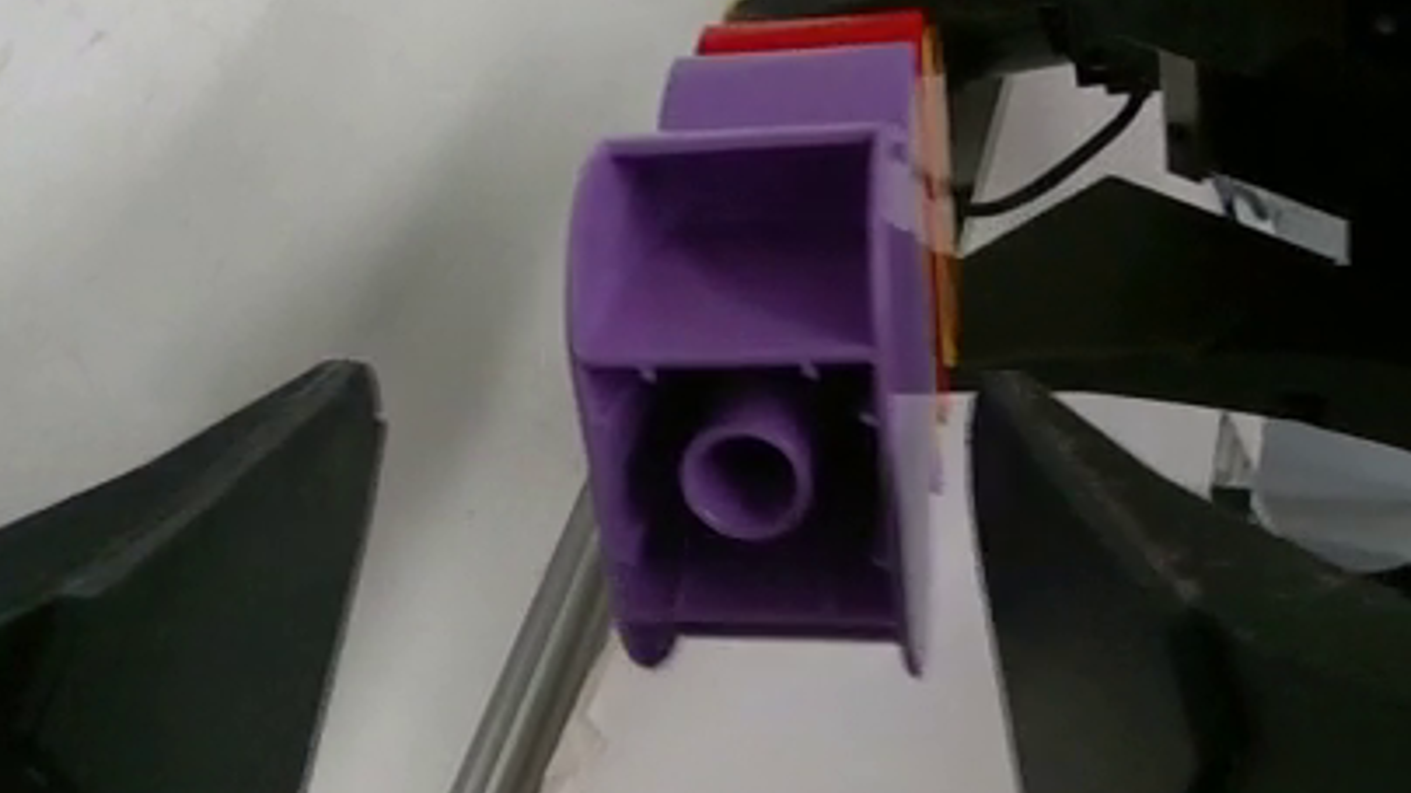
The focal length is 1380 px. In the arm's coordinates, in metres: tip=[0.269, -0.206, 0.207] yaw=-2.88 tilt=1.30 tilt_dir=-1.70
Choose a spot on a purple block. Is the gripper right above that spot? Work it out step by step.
Purple block: at (742, 267)
Spot straight below the gripper: (665, 398)
Offset right in the picture ≈ -0.003 m
Offset up in the picture ≈ 0.013 m
Picture right, in the arm's axes = (cos(yaw), sin(yaw)) = (cos(-2.88), sin(-2.88)) = (-0.966, -0.259)
Picture up, in the arm's axes = (-sin(yaw), cos(yaw)) = (0.259, -0.966)
Move = offset right * picture right + offset up * picture up = -0.003 * (-0.966, -0.259) + 0.013 * (0.259, -0.966) = (0.006, -0.012) m
Goal = tip + move = (0.269, -0.206) + (0.006, -0.012) = (0.275, -0.218) m
Distance to move = sqrt(0.006^2 + (-0.012)^2) = 0.013 m
Lined up (within 0.02 m)? 0.013 < 0.02, so yes
